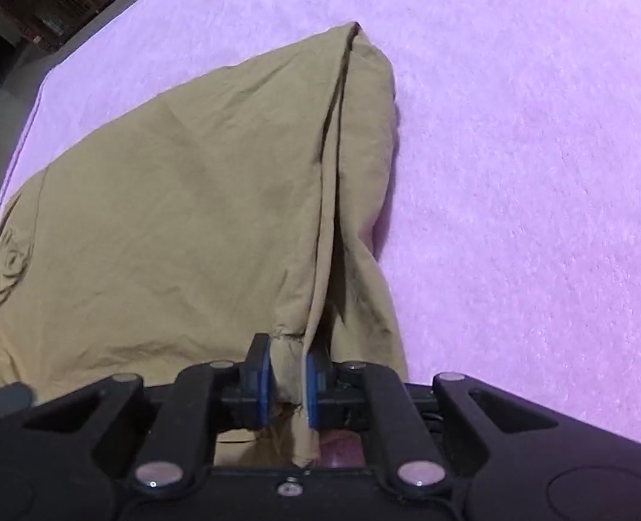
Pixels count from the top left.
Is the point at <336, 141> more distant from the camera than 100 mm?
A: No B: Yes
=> B
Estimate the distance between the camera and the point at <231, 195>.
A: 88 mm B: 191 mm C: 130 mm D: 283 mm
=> B
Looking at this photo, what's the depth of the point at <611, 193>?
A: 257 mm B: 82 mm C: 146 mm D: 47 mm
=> C
